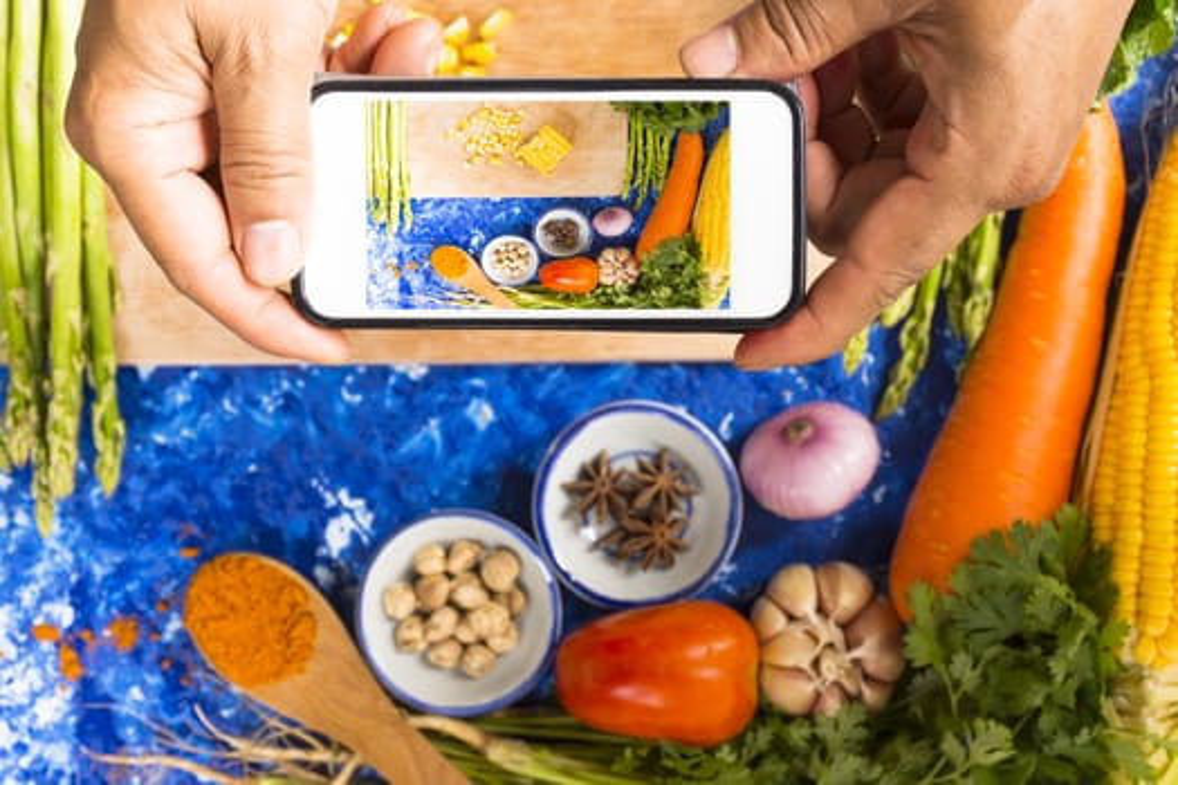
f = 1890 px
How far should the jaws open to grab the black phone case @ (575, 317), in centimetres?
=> 6.6 cm wide.
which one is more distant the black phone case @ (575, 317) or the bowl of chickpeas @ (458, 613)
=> The bowl of chickpeas sits farther back.
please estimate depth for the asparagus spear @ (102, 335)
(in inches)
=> It's roughly 23.9 in from the lens.
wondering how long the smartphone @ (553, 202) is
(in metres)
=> 0.132 m or so.
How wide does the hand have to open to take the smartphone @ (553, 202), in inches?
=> Maybe 2.6 in.
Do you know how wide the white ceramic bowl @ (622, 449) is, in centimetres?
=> Somewhere near 7.0 cm.
